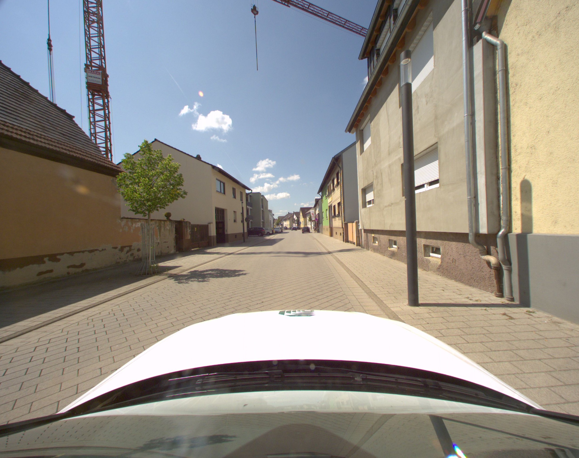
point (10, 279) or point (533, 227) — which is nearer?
point (533, 227)

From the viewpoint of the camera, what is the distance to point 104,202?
9.18 meters

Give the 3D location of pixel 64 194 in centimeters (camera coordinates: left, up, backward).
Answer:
(807, 117, -764)

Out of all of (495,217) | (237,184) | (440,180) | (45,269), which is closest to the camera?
(495,217)

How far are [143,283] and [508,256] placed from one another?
860 cm

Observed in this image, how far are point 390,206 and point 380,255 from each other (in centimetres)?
238

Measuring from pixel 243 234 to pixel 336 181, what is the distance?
14831 millimetres

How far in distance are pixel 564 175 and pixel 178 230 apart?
55.1 feet

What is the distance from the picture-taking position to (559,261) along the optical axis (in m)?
3.01

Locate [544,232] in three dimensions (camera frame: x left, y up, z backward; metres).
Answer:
(-3.72, -0.06, -3.22)

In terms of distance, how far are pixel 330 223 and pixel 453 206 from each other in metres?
23.2

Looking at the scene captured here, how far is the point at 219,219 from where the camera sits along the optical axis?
878 inches

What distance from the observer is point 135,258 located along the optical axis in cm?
1074

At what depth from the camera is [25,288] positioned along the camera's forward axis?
6.02 m

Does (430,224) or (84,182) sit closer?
(430,224)

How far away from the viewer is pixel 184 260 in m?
10.7

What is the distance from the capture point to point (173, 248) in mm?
13927

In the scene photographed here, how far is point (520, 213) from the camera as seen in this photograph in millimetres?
3588

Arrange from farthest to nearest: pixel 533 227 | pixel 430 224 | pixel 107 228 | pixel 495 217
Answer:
pixel 107 228 → pixel 430 224 → pixel 495 217 → pixel 533 227

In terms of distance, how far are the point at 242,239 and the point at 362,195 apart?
20118mm

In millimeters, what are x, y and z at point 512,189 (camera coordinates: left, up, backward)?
(-3756, 637, -3711)

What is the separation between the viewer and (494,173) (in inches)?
159
